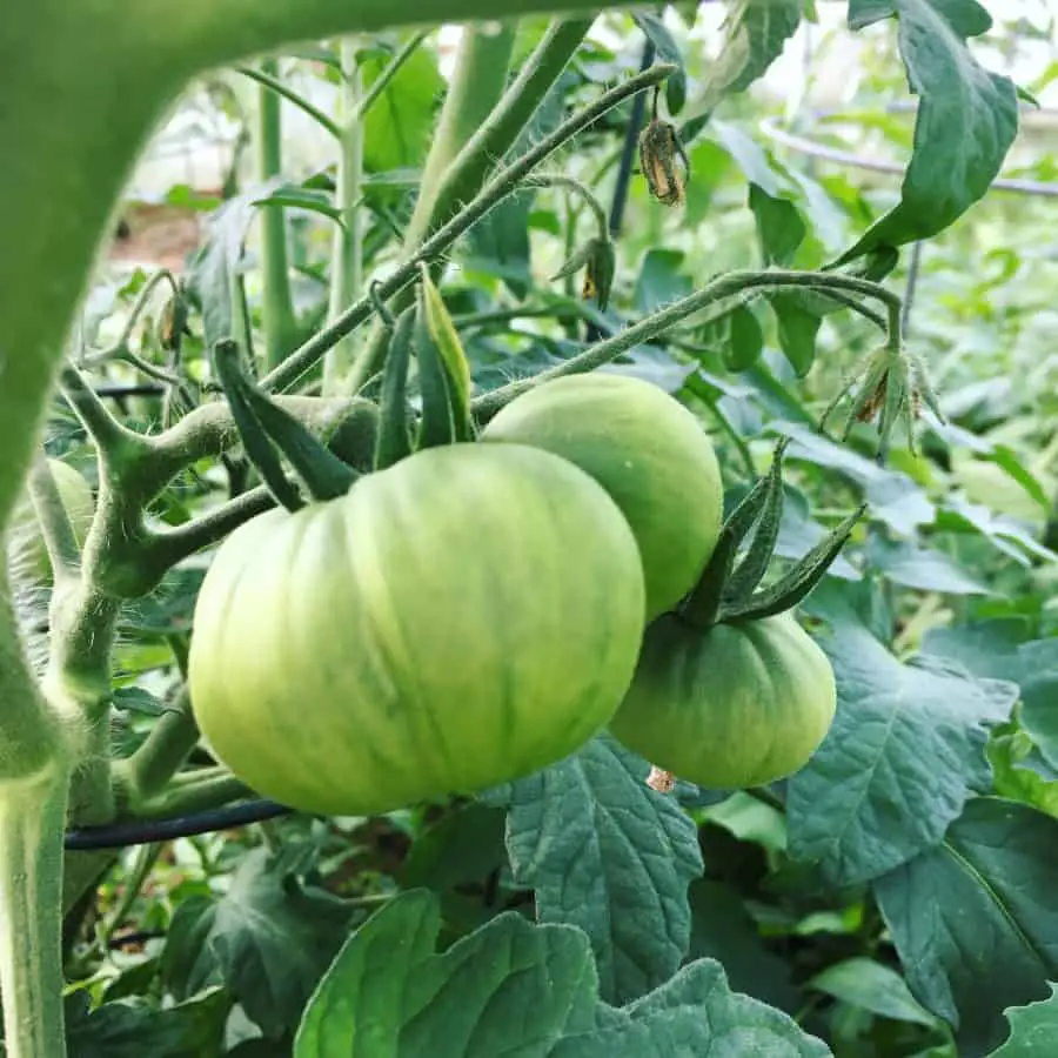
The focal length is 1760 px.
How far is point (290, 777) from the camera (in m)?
0.27
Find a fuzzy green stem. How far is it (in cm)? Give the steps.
Position in the image: (675, 316)
Endpoints: (470, 404), (897, 295)
Apparent span = sqrt((897 - 470)**2 + (404 - 295)**2) = 441 px
Physical span ~ 8.6 cm
Distance from the camera = focal length * physical span / apparent span = 1760 * 8.6 / 441 = 34.3 cm
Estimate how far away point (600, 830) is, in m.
0.40
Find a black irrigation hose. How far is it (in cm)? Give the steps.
Position in the image: (172, 825)
Endpoints: (66, 844), (292, 809)
Apparent span = sqrt((292 - 66)**2 + (844 - 809)**2) = 229 px
Physical span ~ 5.1 cm
Distance from the camera = focal length * physical span / apparent span = 1760 * 5.1 / 229 = 39.2 cm
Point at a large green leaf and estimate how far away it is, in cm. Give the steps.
Position in the image: (607, 862)
Endpoints: (562, 761), (661, 982)
Apparent span = sqrt((661 - 562)**2 + (982 - 761)**2) = 242 px
Physical span ~ 5.5 cm
Distance from the camera = focal length * physical span / apparent span = 1760 * 5.5 / 242 = 40.0 cm
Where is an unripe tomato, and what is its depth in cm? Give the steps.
Position in the image: (417, 630)
Endpoints: (195, 711), (636, 553)
Apparent span = sqrt((636 - 195)**2 + (711 - 553)**2) = 468 px
Physical span ~ 7.0 cm
Distance from the camera = focal length * physical span / apparent span = 1760 * 7.0 / 468 = 26.3 cm
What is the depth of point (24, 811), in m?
0.33
